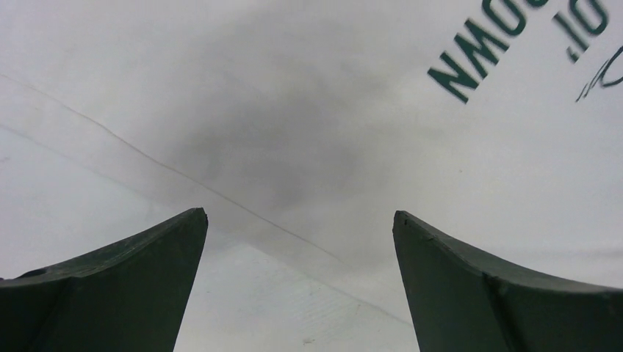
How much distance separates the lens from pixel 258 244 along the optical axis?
0.197 m

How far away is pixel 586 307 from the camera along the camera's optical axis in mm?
45

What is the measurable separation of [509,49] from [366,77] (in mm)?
80

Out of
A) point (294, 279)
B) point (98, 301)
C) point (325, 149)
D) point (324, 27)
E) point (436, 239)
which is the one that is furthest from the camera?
point (294, 279)

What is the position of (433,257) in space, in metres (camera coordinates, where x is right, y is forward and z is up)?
(0.039, 0.099, -0.024)

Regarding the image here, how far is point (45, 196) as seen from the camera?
0.175m

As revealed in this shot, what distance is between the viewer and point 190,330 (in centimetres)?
21.4

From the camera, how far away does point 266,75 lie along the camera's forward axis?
0.165 meters

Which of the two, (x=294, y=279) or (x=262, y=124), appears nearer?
(x=262, y=124)

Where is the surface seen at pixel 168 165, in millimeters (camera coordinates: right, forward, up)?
(-78, 176, 8)

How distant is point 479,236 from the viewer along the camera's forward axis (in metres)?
0.209

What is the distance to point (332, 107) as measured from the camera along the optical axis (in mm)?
173

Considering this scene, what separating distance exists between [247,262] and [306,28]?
0.140 m

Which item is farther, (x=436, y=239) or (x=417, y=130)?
(x=417, y=130)

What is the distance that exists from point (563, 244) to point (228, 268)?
0.227 m

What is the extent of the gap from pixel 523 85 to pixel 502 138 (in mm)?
31

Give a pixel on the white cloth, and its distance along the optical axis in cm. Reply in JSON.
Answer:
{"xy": [294, 110], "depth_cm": 17.2}

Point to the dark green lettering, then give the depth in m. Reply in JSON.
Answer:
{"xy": [485, 56], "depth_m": 0.171}

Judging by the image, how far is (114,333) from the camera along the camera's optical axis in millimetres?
81
